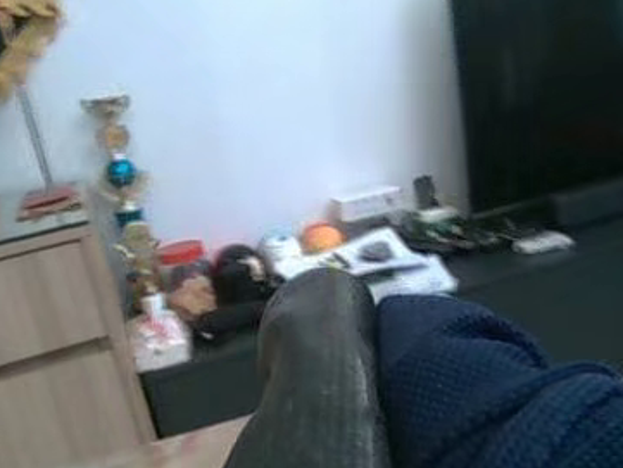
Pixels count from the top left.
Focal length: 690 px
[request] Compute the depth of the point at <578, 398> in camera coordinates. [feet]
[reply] 0.2 ft
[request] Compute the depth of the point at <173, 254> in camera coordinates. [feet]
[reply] 4.4 ft
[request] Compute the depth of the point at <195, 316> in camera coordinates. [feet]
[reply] 4.4 ft
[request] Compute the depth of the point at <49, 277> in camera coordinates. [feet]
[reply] 3.1 ft
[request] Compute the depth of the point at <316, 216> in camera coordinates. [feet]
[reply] 5.4 ft
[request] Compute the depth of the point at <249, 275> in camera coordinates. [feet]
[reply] 4.7 ft
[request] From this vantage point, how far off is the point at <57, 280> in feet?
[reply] 3.1 ft
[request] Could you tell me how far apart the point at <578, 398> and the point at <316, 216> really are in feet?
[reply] 5.2 ft
